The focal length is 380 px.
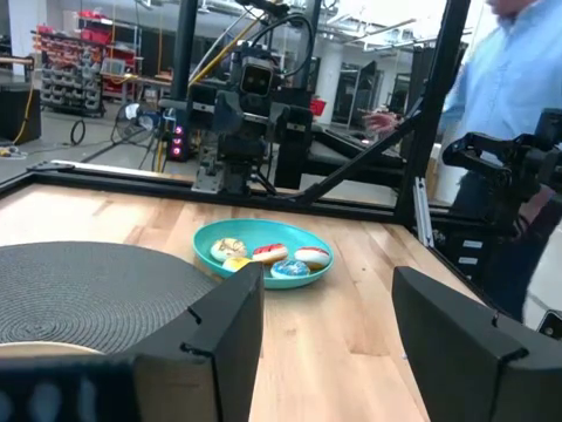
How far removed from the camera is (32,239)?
50.4 cm

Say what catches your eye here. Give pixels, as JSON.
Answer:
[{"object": "light blue shirt", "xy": [541, 81]}]

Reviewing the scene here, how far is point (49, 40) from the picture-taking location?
415.0cm

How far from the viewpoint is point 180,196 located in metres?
0.723

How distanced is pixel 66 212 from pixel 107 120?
4.387 m

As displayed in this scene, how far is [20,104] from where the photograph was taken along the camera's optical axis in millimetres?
3600

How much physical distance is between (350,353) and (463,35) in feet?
1.916

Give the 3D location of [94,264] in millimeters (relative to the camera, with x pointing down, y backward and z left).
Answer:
(64, -465, 224)

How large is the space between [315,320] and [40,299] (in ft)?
0.936

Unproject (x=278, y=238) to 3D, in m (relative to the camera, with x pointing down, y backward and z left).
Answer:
(0.044, -0.610, 0.004)

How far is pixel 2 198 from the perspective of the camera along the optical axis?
0.605 m

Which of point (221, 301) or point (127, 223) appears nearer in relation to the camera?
point (221, 301)

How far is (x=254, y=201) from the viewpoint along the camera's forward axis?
2.480 feet

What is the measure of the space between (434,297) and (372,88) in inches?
159.11

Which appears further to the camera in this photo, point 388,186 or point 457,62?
point 388,186

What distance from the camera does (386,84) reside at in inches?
149.12

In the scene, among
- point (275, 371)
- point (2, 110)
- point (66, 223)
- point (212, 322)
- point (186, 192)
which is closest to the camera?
point (212, 322)

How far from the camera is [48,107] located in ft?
14.438
